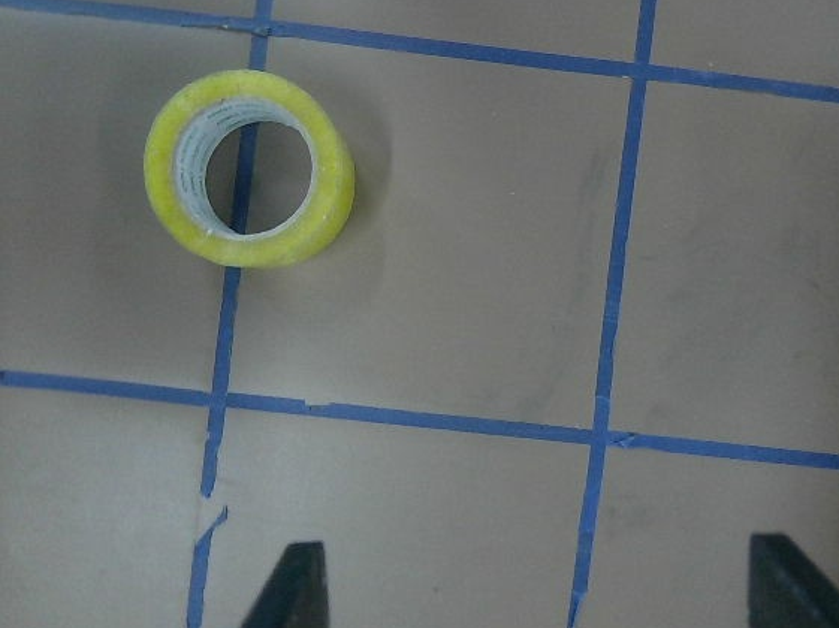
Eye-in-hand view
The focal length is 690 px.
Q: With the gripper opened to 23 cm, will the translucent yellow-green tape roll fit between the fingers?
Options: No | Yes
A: Yes
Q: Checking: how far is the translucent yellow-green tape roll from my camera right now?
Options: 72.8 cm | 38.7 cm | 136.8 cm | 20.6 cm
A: 38.7 cm
